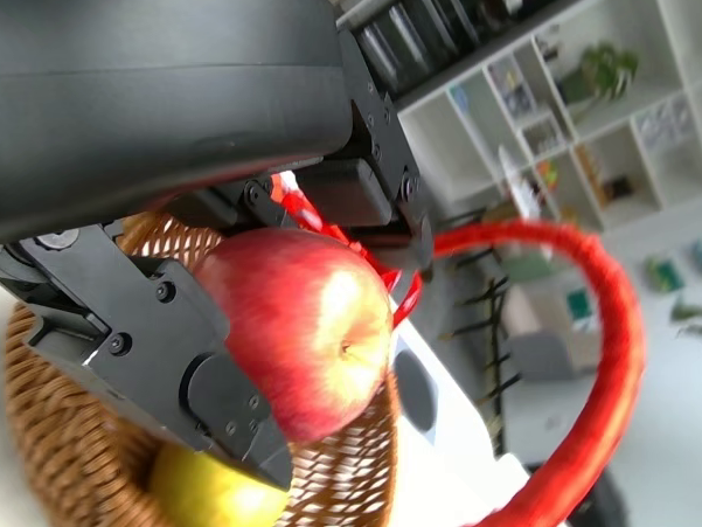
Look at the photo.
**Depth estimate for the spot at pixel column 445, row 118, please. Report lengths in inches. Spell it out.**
one hundred forty-two inches

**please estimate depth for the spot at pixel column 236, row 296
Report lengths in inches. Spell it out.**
five inches

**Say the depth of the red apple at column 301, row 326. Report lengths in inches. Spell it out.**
five inches

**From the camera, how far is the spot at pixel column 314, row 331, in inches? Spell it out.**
five inches

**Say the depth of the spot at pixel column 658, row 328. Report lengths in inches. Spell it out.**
one hundred ten inches

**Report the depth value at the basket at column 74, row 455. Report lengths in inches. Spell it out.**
five inches

